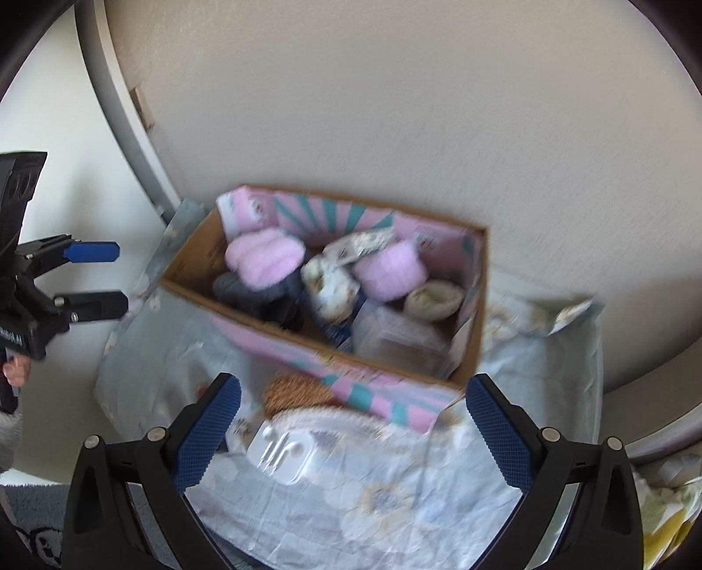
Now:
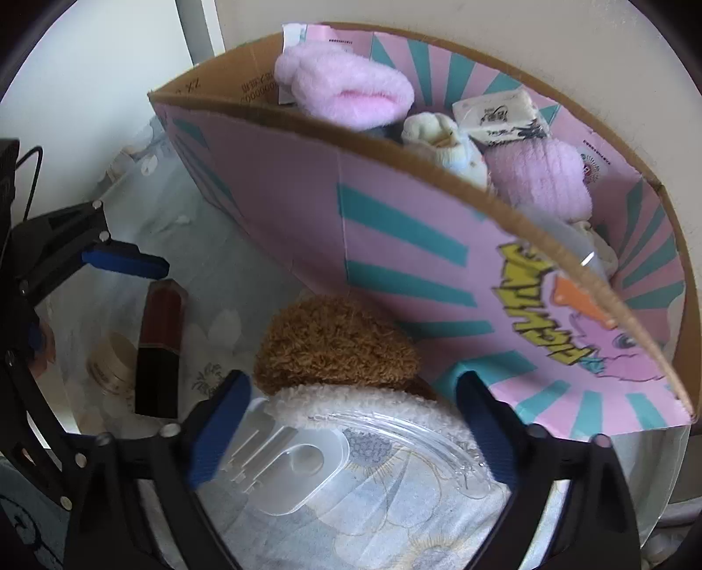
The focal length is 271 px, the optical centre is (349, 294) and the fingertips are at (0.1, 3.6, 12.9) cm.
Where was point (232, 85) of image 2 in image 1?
[201, 257]
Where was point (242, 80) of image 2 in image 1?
[206, 251]
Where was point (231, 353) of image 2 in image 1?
[250, 410]
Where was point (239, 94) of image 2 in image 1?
[206, 260]
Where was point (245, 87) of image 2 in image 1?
[209, 254]
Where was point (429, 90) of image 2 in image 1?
[317, 224]
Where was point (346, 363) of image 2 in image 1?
[296, 398]
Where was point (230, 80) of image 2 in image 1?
[199, 255]
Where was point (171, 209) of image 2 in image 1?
[186, 335]
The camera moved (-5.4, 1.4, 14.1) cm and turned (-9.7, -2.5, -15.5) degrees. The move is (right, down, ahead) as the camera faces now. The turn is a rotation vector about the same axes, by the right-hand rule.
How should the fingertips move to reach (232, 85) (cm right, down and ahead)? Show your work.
Same point in image 1: (201, 257)
Lens distortion: too large to triangulate
Depth ≈ 13.8 cm
Right of the camera ≈ -8.5 cm
Down from the camera ≈ -15.2 cm
Offset = (right, down, depth) - fingertips = (-8.5, -15.2, 13.8) - (0.1, 3.6, 12.9) = (-8.6, -18.8, 0.9) cm
Is that point where the fingertips would close? no
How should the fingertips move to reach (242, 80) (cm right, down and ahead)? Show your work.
Same point in image 1: (206, 251)
Lens distortion: too large to triangulate
Depth ≈ 14.2 cm
Right of the camera ≈ -7.9 cm
Down from the camera ≈ -15.9 cm
Offset = (right, down, depth) - fingertips = (-7.9, -15.9, 14.2) - (0.1, 3.6, 12.9) = (-8.0, -19.5, 1.3) cm
Is that point where the fingertips would close? no
